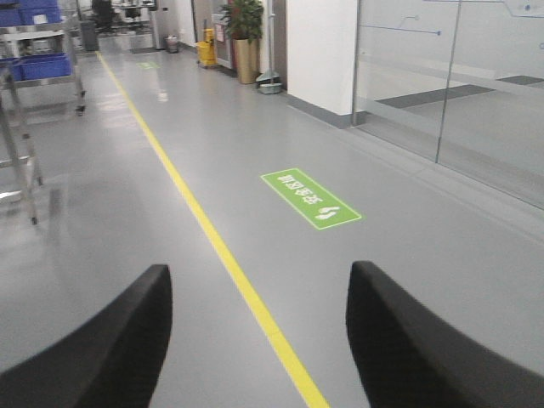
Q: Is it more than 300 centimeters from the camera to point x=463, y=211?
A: No.
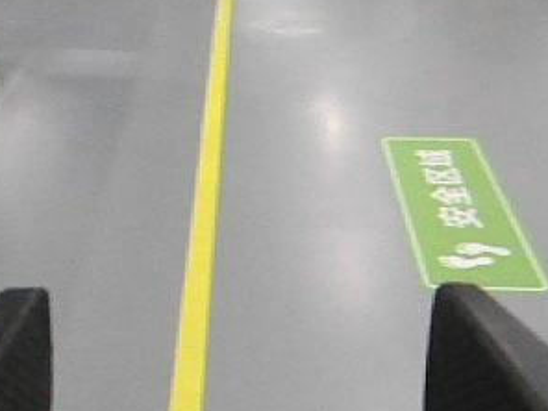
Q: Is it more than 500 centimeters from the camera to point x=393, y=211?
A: No.
